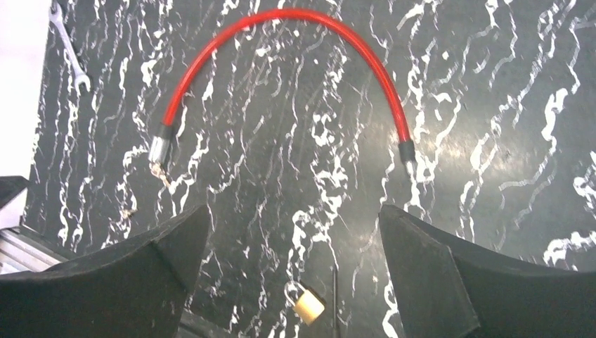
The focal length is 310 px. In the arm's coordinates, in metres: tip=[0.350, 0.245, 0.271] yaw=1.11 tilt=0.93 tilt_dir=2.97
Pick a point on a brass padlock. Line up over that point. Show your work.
Brass padlock: at (309, 308)
Spot straight below the gripper: (361, 187)
Error right in the image ≈ -0.068 m
Error up in the image ≈ -0.161 m
Image right, in the arm's axes = (cos(yaw), sin(yaw)) = (cos(1.11), sin(1.11)) = (0.445, 0.896)
Image up, in the arm's axes = (-sin(yaw), cos(yaw)) = (-0.896, 0.445)
Move = error right × image right + error up × image up = -0.068 × (0.445, 0.896) + (-0.161) × (-0.896, 0.445) = (0.114, -0.133) m
New position = tip + move = (0.350, 0.245) + (0.114, -0.133) = (0.464, 0.112) m
Distance to move = √(0.114² + (-0.133)²) = 0.175 m
Lined up before the move (within 0.02 m)? 0.175 ≥ 0.02, so no
